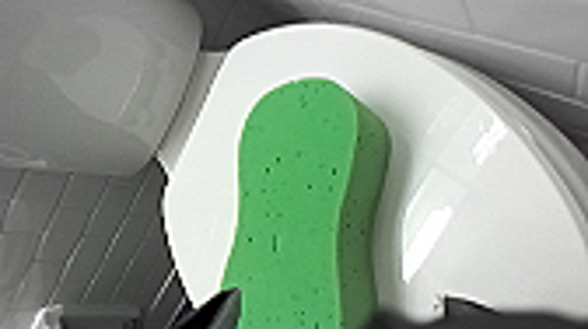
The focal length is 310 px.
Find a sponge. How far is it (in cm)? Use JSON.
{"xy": [302, 211], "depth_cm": 22.3}
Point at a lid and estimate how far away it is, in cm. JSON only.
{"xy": [456, 176], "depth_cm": 21.9}
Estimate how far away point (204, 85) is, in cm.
52.1
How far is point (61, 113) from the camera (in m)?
0.437
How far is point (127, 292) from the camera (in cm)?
95.6
